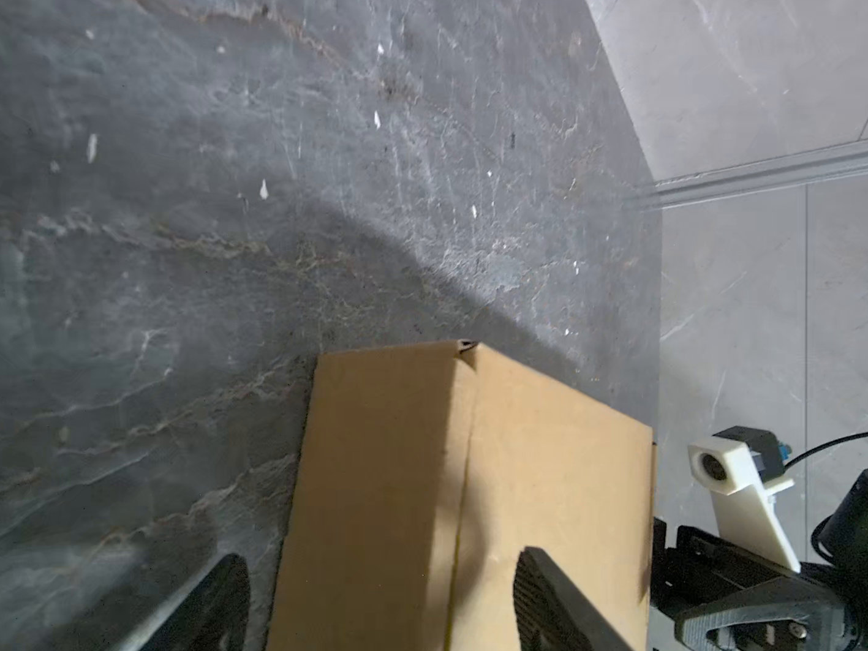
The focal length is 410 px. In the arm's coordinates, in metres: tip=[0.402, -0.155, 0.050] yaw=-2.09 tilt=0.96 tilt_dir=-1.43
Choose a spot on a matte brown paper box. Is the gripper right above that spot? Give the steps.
Matte brown paper box: at (448, 484)
Spot straight below the gripper: (380, 583)
Error right in the image: about 0.009 m
Error up in the image: about 0.021 m
Image right, in the arm's axes = (cos(yaw), sin(yaw)) = (cos(-2.09), sin(-2.09)) = (-0.496, -0.868)
Image up, in the arm's axes = (-sin(yaw), cos(yaw)) = (0.868, -0.496)
Move = error right * image right + error up * image up = 0.009 * (-0.496, -0.868) + 0.021 * (0.868, -0.496) = (0.014, -0.018) m
New position = tip + move = (0.402, -0.155) + (0.014, -0.018) = (0.416, -0.173) m
Distance to move = sqrt(0.014^2 + (-0.018)^2) = 0.023 m
Lined up (within 0.02 m)? 0.023 >= 0.02, so no
